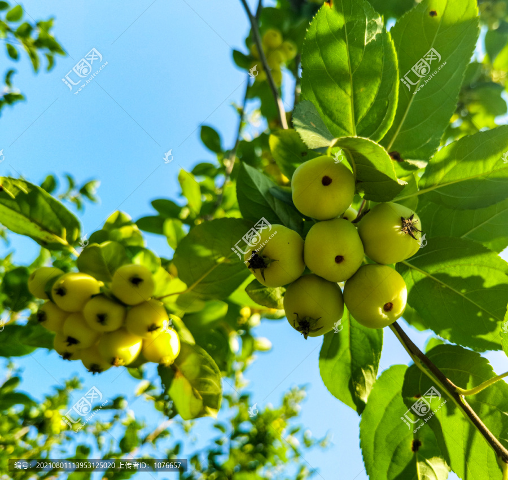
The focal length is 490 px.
the unripe fruit near (390, 233) range from camera (centimetres)	17.2
d(the green leaf near (351, 361), the unripe fruit near (390, 233)) (centimetres)	6.6
dist the bunch of small apples near (337, 254) to the point at (347, 323) (centimetres)	5.7
front-most of the bunch of small apples near (337, 254), the green leaf near (351, 361)	bunch of small apples
the point at (90, 295) observed depth (centimetres)	20.6
depth of the point at (347, 323) (centimetres)	21.5
viewer distance to the point at (347, 347) (centimetres)	21.3
range the point at (90, 295) to the point at (347, 347) (centimetres)	11.2
